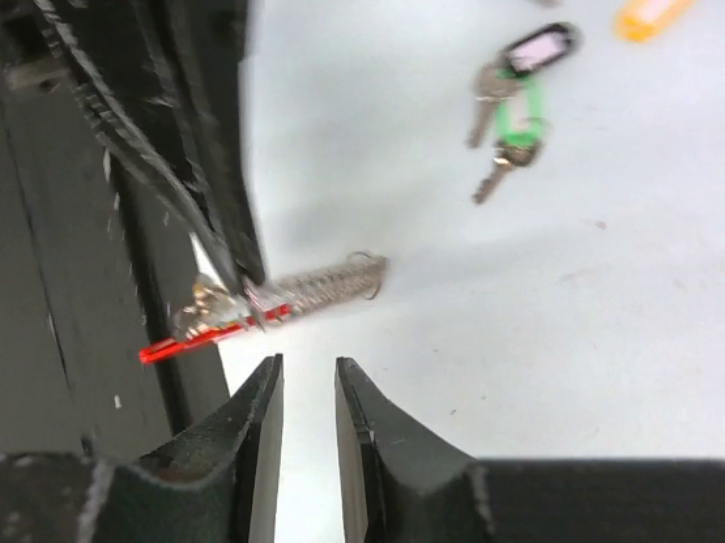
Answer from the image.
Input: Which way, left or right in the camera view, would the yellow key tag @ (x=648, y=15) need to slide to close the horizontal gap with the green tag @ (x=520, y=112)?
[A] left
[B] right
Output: [A]
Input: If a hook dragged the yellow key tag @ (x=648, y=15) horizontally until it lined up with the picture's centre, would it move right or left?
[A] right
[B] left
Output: [B]
